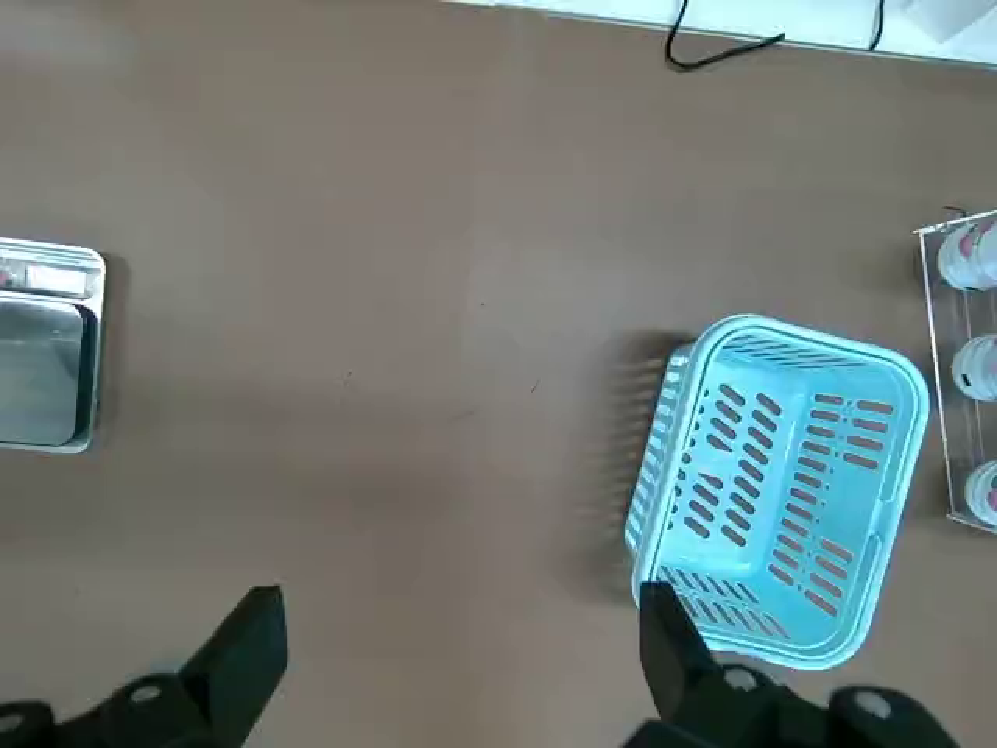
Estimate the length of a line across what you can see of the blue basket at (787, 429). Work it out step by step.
Physical size ≈ 26.7 cm
Edges: (729, 651), (812, 332)
Apparent size = √((812 - 729)² + (651 - 332)²) = 330 px
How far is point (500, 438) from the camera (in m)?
0.634
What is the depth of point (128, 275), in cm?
61.3
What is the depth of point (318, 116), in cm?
61.2
